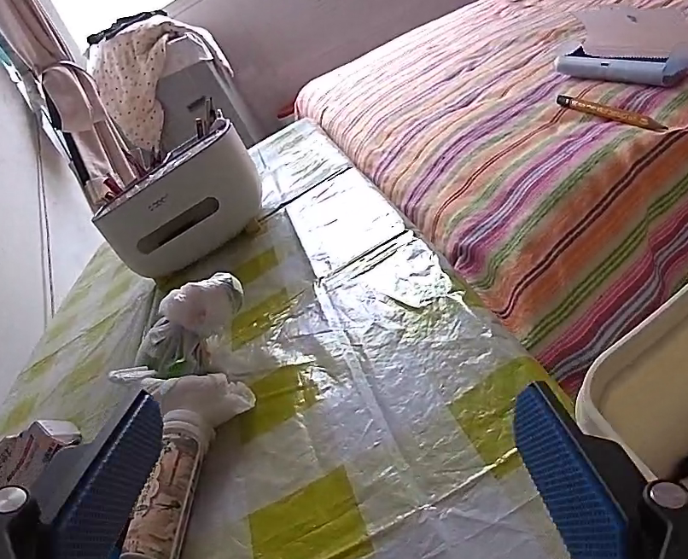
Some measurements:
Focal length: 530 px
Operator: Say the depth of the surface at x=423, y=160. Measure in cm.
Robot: About 54.1 cm.
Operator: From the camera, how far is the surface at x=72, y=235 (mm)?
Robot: About 1434 mm.
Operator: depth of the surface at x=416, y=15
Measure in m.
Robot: About 2.599 m.
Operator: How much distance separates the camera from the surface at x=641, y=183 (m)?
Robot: About 0.315 m.
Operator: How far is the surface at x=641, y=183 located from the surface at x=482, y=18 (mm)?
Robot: About 895 mm.
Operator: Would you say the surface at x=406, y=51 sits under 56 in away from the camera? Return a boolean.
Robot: True
